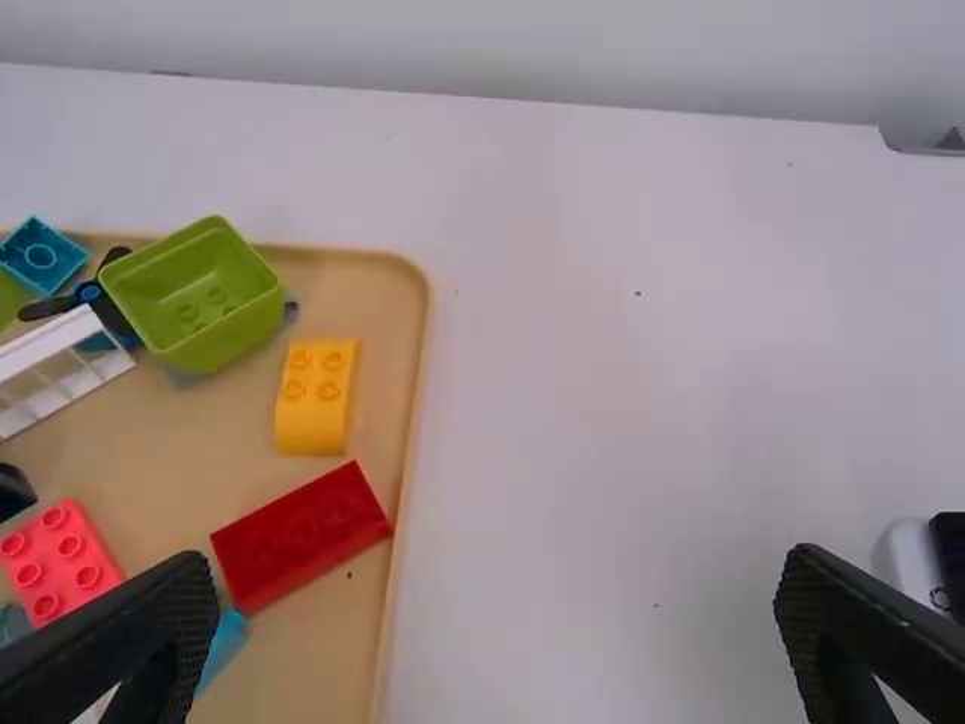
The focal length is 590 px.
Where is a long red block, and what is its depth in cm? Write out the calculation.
Location: (303, 537)
Edge pixels: (225, 577), (375, 497)
Apparent size = √((375 − 225)² + (577 − 497)²) = 170 px
True size ≈ 6.4 cm
Distance = focal length × true size ÷ apparent size = 590 × 6.4 ÷ 170 = 22.2 cm
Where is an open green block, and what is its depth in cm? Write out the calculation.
Location: (195, 293)
Edge pixels: (160, 240), (243, 355)
Apparent size = √((243 − 160)² + (355 − 240)²) = 142 px
True size ≈ 6.9 cm
Distance = focal length × true size ÷ apparent size = 590 × 6.9 ÷ 142 = 28.7 cm
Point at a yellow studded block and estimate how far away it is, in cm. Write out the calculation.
Location: (315, 398)
Edge pixels: (308, 454), (320, 339)
Apparent size = √((320 − 308)² + (454 − 339)²) = 116 px
True size ≈ 5.7 cm
Distance = focal length × true size ÷ apparent size = 590 × 5.7 ÷ 116 = 29.0 cm
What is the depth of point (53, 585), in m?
0.233
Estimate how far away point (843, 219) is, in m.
0.385
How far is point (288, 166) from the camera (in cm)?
39.3
